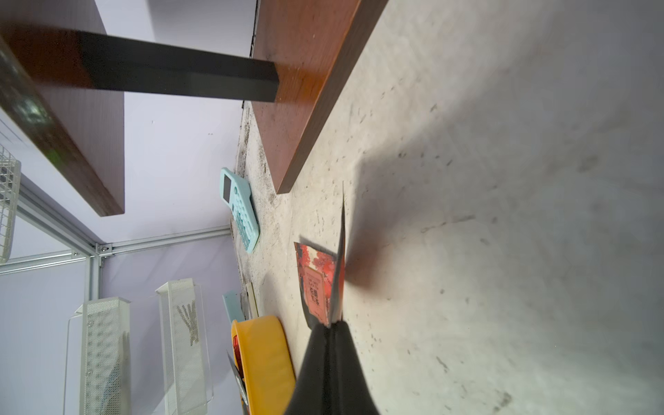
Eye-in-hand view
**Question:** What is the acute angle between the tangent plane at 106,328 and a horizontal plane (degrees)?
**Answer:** 52 deg.

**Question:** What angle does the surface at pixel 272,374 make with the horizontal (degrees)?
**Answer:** 80 deg.

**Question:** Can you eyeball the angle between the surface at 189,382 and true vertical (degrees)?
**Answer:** 32 deg.

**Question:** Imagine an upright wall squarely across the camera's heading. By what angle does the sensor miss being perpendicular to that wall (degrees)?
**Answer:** 60 deg.

